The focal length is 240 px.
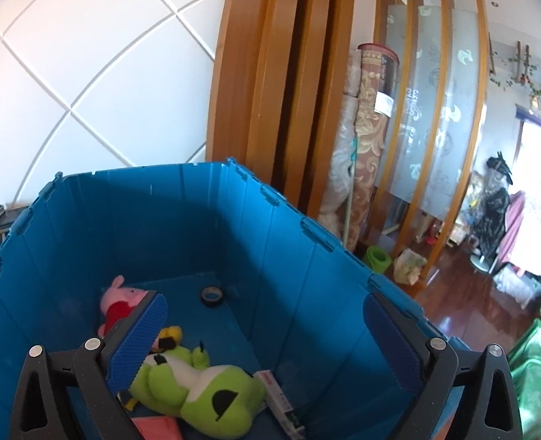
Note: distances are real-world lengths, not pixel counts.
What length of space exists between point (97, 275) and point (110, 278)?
1.40 inches

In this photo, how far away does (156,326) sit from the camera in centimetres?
9.1

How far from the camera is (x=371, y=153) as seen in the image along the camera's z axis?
970mm

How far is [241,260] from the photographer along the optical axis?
44.8 centimetres

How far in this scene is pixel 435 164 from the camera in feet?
3.136

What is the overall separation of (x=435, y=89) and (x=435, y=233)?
236.3 cm

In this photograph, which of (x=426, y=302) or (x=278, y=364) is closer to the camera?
(x=278, y=364)

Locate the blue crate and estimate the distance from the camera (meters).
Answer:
[289,268], 0.313 meters

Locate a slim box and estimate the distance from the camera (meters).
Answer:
(280, 403), 0.307 meters

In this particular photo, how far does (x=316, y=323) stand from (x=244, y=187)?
270mm

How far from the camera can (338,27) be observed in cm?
62.9

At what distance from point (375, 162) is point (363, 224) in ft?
1.082

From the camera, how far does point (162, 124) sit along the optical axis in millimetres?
632

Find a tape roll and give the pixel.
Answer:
(212,295)

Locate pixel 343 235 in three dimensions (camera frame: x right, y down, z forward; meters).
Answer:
(0.350, 0.072, 1.110)

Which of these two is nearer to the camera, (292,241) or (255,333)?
(292,241)

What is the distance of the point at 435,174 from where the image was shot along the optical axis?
0.967 m

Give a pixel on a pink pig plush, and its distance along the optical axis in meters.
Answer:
(120, 303), 0.371 meters

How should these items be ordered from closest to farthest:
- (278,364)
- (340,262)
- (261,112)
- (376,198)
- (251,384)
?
(340,262)
(251,384)
(278,364)
(261,112)
(376,198)

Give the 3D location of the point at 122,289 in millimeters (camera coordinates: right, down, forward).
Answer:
(-307, 145, 410)

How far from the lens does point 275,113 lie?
2.219 feet
